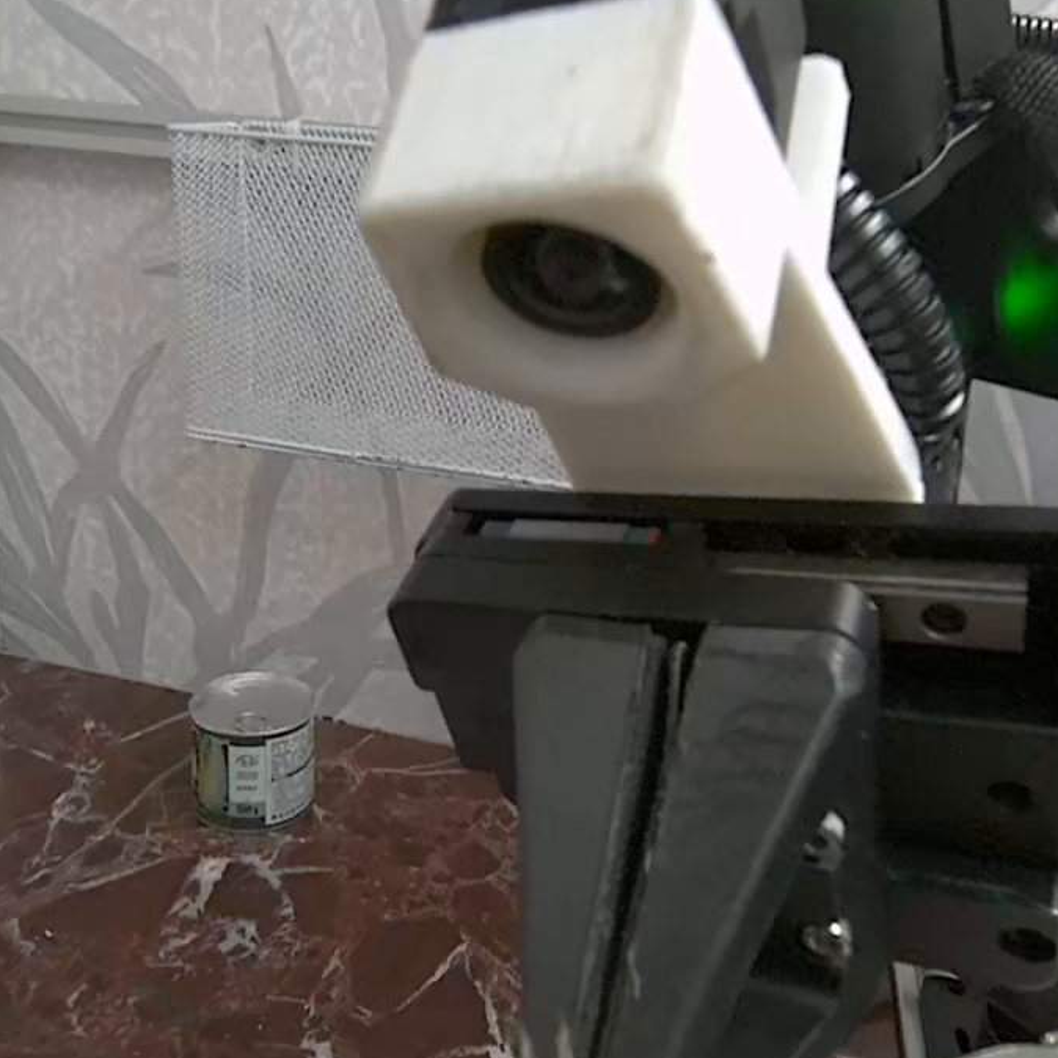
How far should the jaws open to grab the small round tin can at (259, 707)?

6.6 cm

please estimate depth for the small round tin can at (259, 707)

64.2 cm

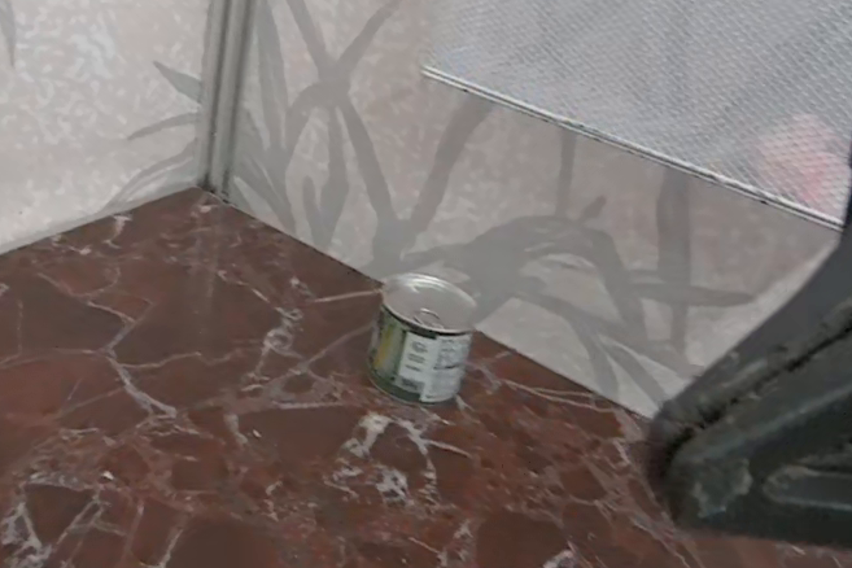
How far should the jaws open to grab the can at (424, 310)?

6.9 cm

please estimate depth for the can at (424, 310)

63.8 cm

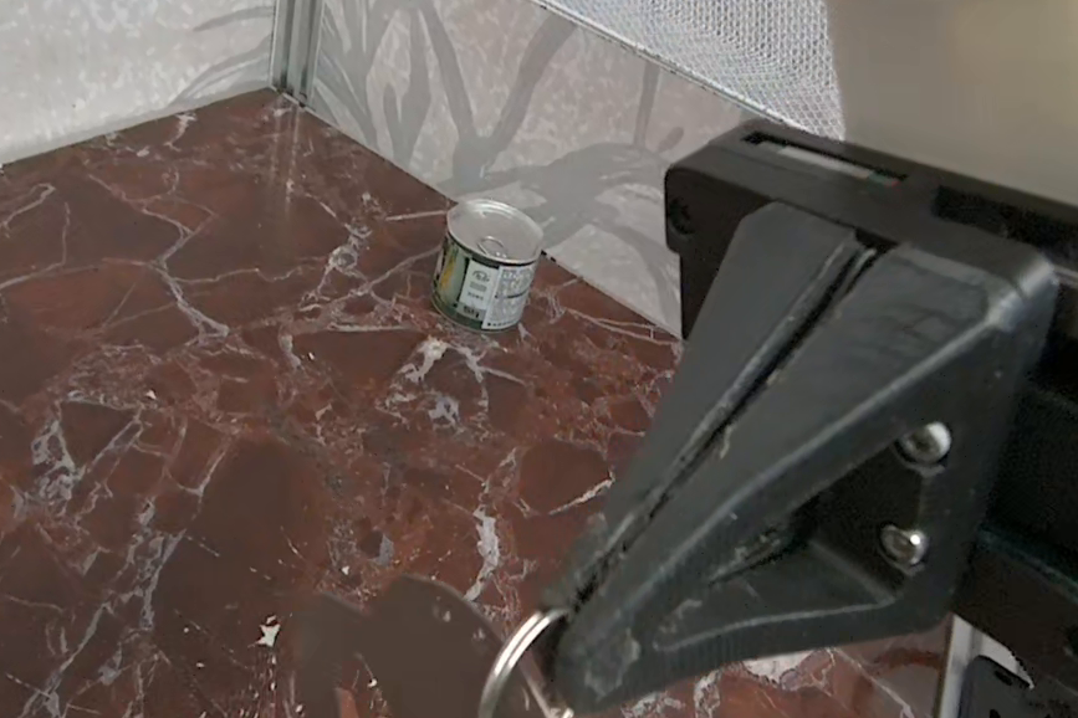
How far should the jaws open to grab the tin can at (491, 246)?

6.9 cm

please estimate depth for the tin can at (491, 246)

60.0 cm

